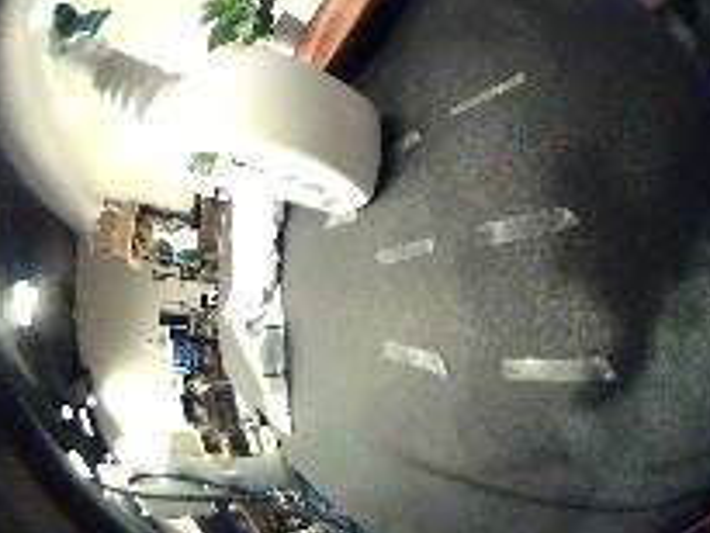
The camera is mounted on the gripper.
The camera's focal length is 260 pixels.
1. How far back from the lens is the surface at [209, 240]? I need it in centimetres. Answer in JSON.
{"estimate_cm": 157.6}
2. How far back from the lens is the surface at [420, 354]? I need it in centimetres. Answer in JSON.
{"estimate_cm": 15.1}
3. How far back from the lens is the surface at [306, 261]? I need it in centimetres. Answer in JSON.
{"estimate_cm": 28.6}
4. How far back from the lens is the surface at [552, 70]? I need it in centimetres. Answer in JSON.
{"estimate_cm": 7.4}
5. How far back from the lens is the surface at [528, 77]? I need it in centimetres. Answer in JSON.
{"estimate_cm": 8.5}
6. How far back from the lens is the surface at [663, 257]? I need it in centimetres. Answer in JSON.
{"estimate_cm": 5.1}
